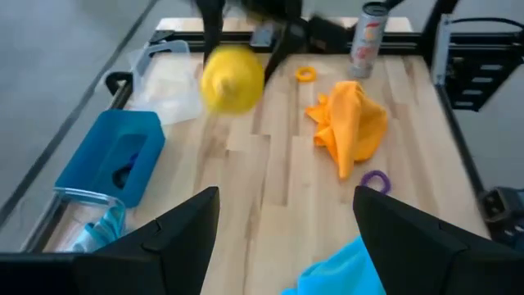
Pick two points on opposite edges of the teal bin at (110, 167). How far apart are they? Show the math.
Actual size: about 14.0 cm
Edge pixels: (82, 142), (152, 171)
Apparent size = sqrt((152 - 82)^2 + (171 - 142)^2) = 76 px
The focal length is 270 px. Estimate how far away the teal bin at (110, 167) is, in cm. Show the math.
Depth = focal length * actual size / apparent size = 270 * 14.0 / 76 = 49.7 cm
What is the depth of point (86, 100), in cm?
194.5
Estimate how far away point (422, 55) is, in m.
0.670
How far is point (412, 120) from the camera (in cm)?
55.4
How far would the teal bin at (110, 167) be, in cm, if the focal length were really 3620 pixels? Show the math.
Depth = focal length * actual size / apparent size = 3620 * 14.0 / 76 = 666.8 cm
